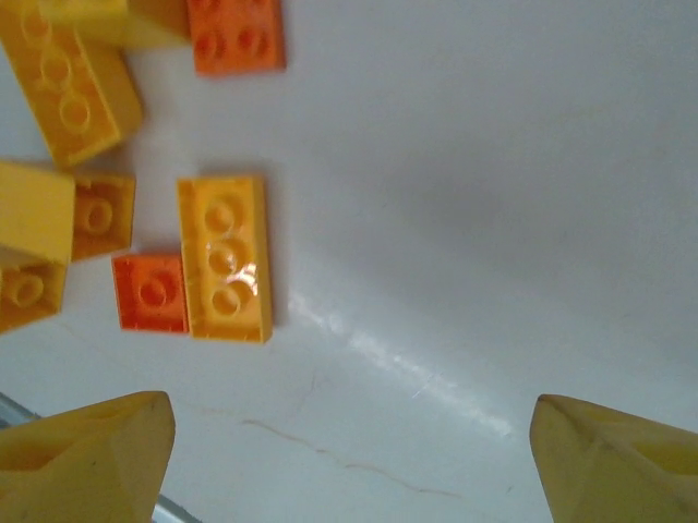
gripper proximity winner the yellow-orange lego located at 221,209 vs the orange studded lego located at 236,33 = The yellow-orange lego
